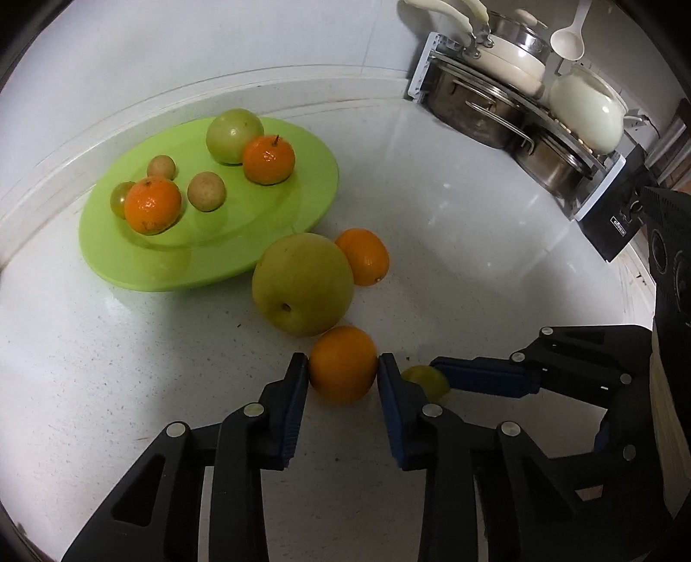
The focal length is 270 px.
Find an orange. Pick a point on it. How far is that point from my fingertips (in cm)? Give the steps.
Where the fingertips would meet: pixel (342, 362), depth ~ 13.1 cm
Orange: pixel (343, 364), depth ~ 10.5 cm
Forward = object depth - fingertip depth = 10.5 - 13.1 = -2.6 cm
Right of the fingertips ~ 0.0 cm
Down from the fingertips ~ -0.6 cm
Distance = sqrt(forward**2 + right**2 + down**2) = sqrt((-2.6)**2 + 0.0**2 + (-0.6)**2) = 2.7 cm
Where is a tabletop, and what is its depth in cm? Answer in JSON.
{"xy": [453, 241], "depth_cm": 20.6}
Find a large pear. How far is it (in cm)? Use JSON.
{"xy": [302, 283], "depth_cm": 10.8}
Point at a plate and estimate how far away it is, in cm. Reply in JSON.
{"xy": [281, 207], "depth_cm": 17.1}
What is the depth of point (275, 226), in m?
0.16
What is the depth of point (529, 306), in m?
0.19
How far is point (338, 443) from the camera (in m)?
0.11
